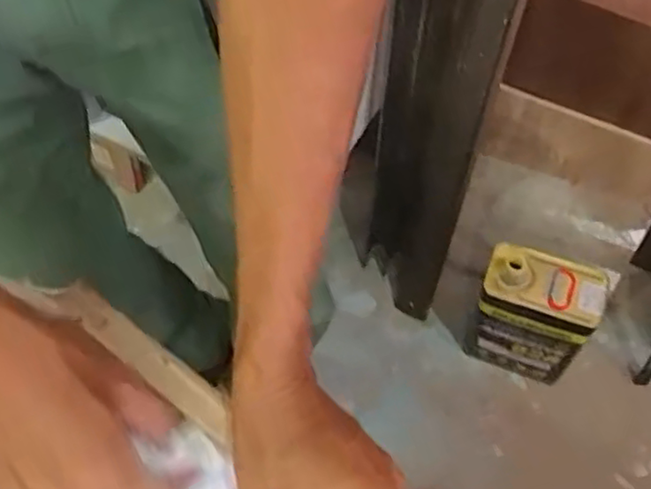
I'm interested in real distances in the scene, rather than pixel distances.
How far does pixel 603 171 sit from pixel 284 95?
0.869 meters

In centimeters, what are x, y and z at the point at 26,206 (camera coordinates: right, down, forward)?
(-23.6, -3.1, 56.6)

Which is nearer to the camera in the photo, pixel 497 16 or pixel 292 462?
pixel 292 462

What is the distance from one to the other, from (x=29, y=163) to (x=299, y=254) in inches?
13.55

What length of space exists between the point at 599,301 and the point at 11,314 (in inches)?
32.24

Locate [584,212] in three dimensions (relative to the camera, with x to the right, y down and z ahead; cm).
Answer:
(43.5, -5.3, 107.4)

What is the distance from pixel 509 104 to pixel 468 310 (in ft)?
1.468

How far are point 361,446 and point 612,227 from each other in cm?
87.7

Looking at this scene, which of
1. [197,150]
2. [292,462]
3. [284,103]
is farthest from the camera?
[197,150]

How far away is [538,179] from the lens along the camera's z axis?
108.6 cm

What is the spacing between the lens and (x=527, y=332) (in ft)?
3.240

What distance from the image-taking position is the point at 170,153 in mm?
541

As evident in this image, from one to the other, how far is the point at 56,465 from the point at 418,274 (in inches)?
34.31

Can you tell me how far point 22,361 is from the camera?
0.990 feet

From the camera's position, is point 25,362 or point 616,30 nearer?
point 25,362

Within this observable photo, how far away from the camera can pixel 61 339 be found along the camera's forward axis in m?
0.320

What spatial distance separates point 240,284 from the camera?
336 mm

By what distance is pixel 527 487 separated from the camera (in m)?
1.046

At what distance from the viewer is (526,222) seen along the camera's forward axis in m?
1.134

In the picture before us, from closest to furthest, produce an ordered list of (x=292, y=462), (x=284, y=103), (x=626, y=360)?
(x=284, y=103) → (x=292, y=462) → (x=626, y=360)

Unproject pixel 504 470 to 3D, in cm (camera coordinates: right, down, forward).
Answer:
(29.2, 36.8, 106.7)

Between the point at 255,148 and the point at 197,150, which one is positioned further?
the point at 197,150

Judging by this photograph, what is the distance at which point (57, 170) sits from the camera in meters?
0.594
